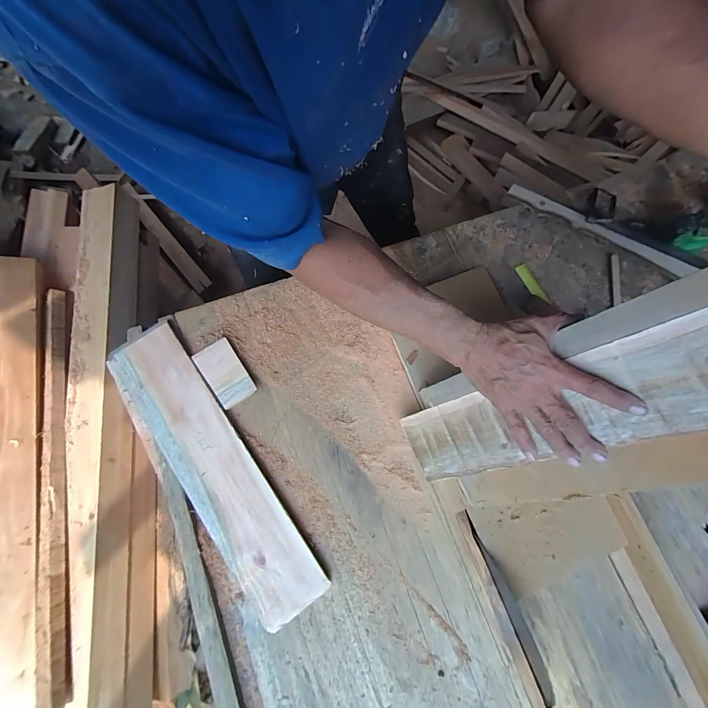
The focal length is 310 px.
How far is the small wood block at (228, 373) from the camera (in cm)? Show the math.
Opposite edges: (208, 346), (242, 401)
Real size ≈ 10.2 cm
Size in the image = sqrt((242 - 208)^2 + (401 - 346)^2) = 65 px
Depth = focal length * real size / size in the image = 310 * 10.2 / 65 = 48.6 cm
